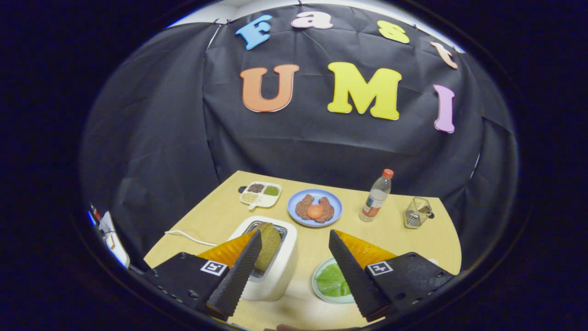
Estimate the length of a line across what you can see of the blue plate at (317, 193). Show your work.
Real span ≈ 20.1 cm
Opposite edges: (287, 208), (342, 208)
Span in pixels = 342 − 287 = 55 px
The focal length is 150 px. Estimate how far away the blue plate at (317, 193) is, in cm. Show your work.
Depth = focal length × real span ÷ span in pixels = 150 × 20.1 ÷ 55 = 54.8 cm
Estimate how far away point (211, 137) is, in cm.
76.7
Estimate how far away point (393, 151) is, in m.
0.628
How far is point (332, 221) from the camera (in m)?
0.441
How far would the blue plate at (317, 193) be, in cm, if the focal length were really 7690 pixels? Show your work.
Depth = focal length × real span ÷ span in pixels = 7690 × 20.1 ÷ 55 = 2810.3 cm
